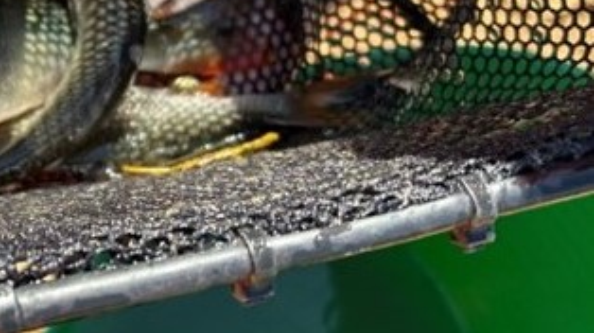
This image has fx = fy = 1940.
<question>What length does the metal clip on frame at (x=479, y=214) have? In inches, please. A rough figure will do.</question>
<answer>1 in</answer>
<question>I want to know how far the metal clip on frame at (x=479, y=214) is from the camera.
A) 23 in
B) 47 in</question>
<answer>A</answer>
